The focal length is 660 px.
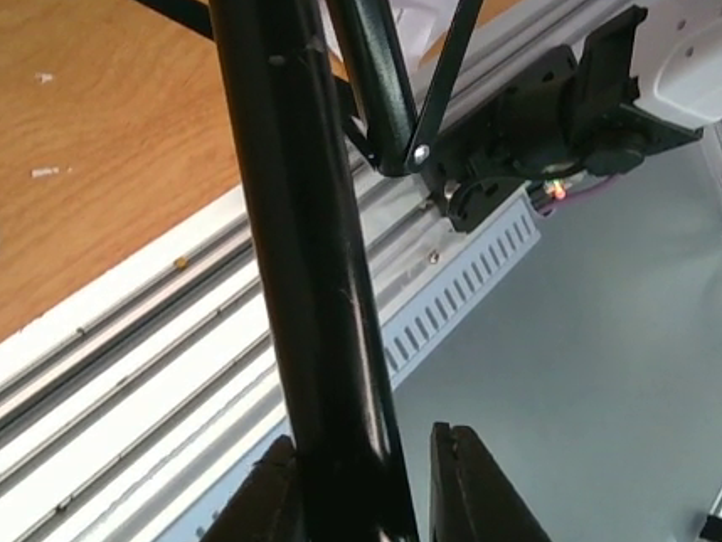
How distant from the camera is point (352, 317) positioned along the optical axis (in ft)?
0.258

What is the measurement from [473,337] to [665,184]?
30.1 cm

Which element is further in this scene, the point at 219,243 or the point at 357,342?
the point at 219,243

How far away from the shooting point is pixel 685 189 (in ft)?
2.187

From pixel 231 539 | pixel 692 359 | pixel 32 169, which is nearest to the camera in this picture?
pixel 231 539

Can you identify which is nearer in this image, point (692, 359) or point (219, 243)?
point (219, 243)

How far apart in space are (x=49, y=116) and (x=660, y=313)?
0.557m

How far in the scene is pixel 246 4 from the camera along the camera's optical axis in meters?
0.074

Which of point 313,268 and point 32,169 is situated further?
point 32,169

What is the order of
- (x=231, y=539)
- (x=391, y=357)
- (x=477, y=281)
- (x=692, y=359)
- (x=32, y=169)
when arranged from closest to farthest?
1. (x=231, y=539)
2. (x=32, y=169)
3. (x=391, y=357)
4. (x=477, y=281)
5. (x=692, y=359)

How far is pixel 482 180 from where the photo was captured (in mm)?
471

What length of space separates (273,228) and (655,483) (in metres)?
0.657

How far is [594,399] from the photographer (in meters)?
0.573

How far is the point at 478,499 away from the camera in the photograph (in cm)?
7.3

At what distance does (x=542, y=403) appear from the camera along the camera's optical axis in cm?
53.2

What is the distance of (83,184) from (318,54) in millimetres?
286

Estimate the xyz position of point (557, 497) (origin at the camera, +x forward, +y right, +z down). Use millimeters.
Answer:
(543, 161, 184)

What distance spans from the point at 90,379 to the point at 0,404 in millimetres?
40

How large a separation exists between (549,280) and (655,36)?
8.97 inches

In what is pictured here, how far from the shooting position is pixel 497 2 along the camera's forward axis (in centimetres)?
50.3

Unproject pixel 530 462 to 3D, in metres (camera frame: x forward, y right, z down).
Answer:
(0.524, 0.134, 0.149)

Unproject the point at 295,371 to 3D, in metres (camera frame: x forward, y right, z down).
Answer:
(0.080, -0.008, 0.012)

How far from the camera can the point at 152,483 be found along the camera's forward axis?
0.350 meters
